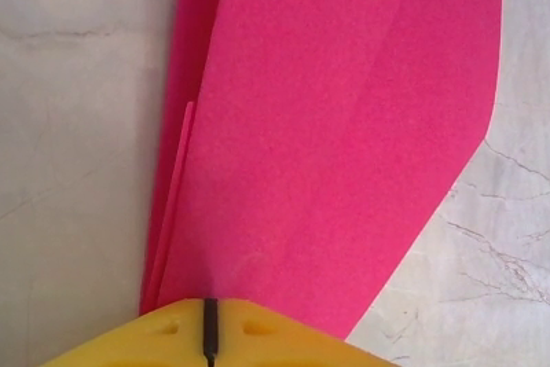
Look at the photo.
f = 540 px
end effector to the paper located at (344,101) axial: 3.2 centimetres
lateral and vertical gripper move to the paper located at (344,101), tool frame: right by 2.7 centimetres, up by 2.9 centimetres
